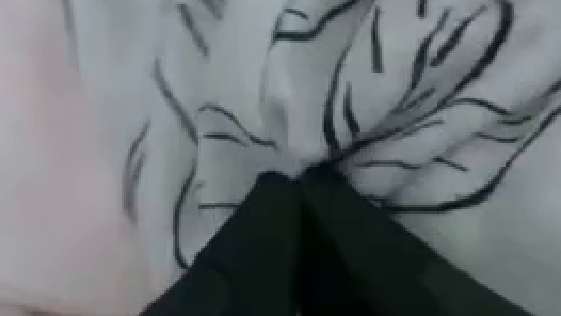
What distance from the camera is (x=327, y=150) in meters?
0.107

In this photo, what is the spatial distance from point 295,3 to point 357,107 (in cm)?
2.1

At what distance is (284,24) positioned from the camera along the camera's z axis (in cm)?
11.1

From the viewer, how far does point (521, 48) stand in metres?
0.107

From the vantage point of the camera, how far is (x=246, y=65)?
4.41 inches

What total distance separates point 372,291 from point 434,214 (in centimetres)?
4.0

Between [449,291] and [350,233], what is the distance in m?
0.016

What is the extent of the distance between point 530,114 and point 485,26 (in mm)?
15

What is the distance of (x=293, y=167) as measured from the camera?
0.347 ft

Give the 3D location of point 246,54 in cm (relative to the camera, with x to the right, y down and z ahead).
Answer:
(-0.6, -1.7, 11.2)

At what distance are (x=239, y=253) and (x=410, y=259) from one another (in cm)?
1.8

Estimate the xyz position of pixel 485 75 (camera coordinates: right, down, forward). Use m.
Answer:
(0.031, -0.013, 0.107)

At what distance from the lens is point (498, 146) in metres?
0.107

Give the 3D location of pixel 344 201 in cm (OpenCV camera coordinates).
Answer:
(0.8, 0.5, 9.2)

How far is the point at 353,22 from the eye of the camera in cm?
11.2

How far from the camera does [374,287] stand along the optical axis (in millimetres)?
71

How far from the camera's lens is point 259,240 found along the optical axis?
0.079 m

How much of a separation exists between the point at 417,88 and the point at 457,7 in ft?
0.048
